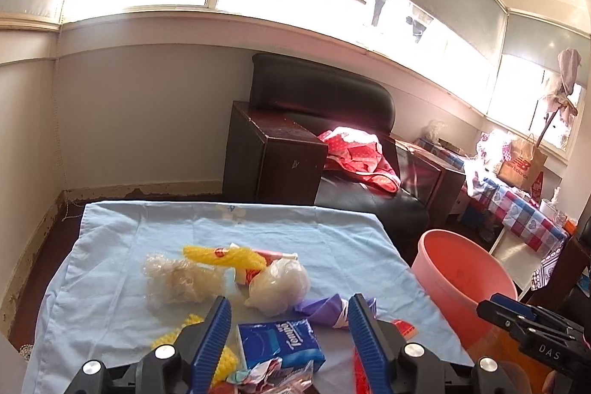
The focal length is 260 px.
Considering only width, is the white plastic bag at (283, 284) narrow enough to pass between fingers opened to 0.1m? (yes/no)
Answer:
yes
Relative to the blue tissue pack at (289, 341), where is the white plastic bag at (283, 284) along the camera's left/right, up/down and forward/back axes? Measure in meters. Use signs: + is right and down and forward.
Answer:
-0.007, -0.049, 0.029
